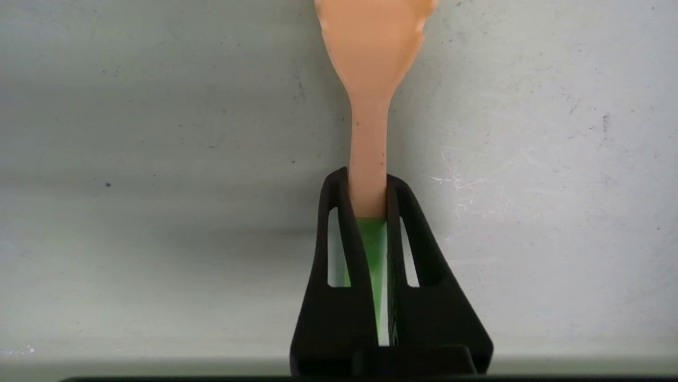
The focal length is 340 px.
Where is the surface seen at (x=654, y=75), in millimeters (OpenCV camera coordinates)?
(111, -41, 118)

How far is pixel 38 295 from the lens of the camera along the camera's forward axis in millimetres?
135

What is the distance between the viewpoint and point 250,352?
5.86 inches

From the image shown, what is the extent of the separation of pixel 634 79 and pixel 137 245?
0.191 meters

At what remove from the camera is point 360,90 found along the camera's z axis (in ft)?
0.426

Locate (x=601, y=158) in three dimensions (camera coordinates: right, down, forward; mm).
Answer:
(100, -13, 128)

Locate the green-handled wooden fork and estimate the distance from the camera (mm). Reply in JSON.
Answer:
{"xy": [368, 128], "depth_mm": 135}

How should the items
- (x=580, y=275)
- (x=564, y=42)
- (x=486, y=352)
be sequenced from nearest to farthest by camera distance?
(x=486, y=352) → (x=564, y=42) → (x=580, y=275)

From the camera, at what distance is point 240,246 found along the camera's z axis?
13.2cm

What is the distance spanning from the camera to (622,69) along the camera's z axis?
117 mm

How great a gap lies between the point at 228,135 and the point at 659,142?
0.158 m

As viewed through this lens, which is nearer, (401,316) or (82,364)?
(401,316)

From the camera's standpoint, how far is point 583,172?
0.423 ft

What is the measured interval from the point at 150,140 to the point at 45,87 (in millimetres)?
36

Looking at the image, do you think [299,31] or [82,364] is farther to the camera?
[82,364]

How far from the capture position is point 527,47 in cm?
11.4

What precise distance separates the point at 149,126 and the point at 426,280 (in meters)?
0.108

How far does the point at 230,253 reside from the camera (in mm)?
133
